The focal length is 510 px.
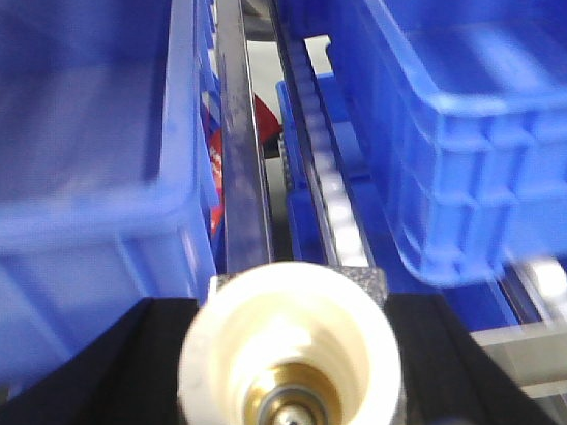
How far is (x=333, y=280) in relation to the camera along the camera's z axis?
100mm

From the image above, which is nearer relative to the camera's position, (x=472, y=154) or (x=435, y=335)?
(x=435, y=335)

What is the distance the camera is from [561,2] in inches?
25.15

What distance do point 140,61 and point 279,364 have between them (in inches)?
23.62

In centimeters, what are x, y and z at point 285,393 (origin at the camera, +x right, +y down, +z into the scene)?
(0.0, 3.4, 9.8)

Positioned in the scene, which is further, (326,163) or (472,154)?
(326,163)

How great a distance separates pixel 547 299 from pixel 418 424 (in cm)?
34.9

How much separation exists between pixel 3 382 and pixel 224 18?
53.2cm

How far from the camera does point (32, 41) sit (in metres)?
0.608

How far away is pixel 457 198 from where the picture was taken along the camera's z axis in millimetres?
331

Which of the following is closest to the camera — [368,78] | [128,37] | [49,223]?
[49,223]

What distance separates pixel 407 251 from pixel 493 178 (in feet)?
0.355

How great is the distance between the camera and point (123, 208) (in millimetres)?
243

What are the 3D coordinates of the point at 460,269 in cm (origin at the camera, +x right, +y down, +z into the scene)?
(13.3, 4.3, 38.7)

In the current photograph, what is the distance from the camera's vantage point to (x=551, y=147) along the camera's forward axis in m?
0.311

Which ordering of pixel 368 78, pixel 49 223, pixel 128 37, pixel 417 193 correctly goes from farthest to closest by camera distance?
pixel 128 37 > pixel 368 78 > pixel 417 193 > pixel 49 223

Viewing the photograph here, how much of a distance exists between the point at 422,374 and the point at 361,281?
2.5 cm

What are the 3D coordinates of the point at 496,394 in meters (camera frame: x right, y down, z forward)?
(0.032, 0.028, 0.080)

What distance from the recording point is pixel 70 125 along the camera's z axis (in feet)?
1.834

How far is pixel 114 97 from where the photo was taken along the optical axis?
1.920 ft

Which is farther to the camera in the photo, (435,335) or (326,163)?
(326,163)

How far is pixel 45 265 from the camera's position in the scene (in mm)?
255

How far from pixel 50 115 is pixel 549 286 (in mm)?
528
